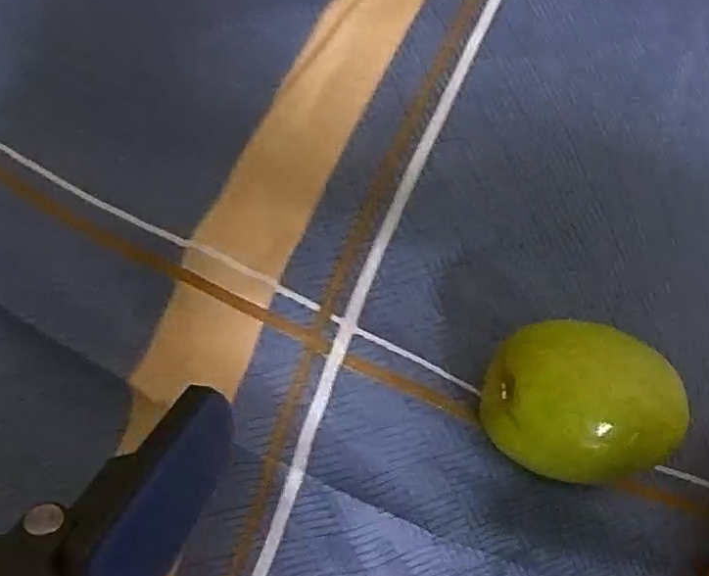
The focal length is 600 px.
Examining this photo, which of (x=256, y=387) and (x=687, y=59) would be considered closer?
(x=256, y=387)

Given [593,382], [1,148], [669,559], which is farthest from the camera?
[1,148]

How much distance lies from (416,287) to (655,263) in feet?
0.23

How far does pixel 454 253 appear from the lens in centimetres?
15.5

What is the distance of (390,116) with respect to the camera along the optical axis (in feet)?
0.53

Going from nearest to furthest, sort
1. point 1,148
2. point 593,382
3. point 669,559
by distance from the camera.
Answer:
point 593,382 < point 669,559 < point 1,148

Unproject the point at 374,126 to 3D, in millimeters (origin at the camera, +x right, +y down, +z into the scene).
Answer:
(5, -44, 161)

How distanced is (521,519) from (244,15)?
0.16 meters

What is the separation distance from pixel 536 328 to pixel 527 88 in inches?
3.05

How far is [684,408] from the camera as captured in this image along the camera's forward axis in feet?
0.41

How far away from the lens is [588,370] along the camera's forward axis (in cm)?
11.9

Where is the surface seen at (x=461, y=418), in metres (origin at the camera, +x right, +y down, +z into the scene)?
(0.026, 0.033, 0.146)

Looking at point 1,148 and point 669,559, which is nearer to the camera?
point 669,559

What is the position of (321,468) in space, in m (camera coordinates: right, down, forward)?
(-0.009, 0.044, 0.143)

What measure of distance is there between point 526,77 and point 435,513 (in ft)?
0.41

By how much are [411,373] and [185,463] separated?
0.07 metres

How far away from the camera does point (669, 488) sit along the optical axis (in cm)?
14.3

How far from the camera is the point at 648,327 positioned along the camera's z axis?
0.15 m

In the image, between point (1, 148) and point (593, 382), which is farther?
point (1, 148)

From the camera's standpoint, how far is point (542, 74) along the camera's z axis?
0.17 meters

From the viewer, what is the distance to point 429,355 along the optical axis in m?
0.15

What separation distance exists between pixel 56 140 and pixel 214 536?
117mm

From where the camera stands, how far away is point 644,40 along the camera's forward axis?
0.17m
